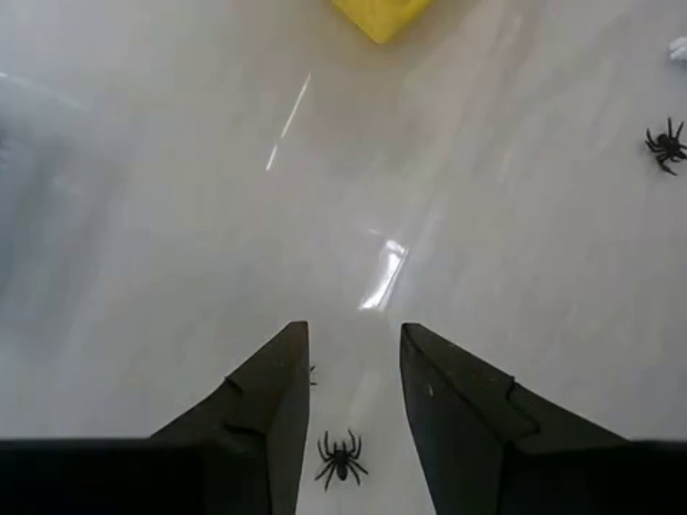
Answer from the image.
- In photo terms, if a rope tied to the black spider at pixel (664, 148) is pulled leftwards, does the black spider at pixel (664, 148) move away from the centre or toward the centre?
- toward the centre
- As a shutter curtain closes across the frame starting from the left, which is hidden last, the small spider at pixel (341, 458) or the black spider at pixel (664, 148)?
- the black spider
- Working up from the photo's lower edge, would the black spider at pixel (664, 148) be met later than the small spider at pixel (341, 458)?
- yes
- If the photo is cropped starting at the lower edge, would the small spider at pixel (341, 458) be removed before the black spider at pixel (664, 148)?
- yes
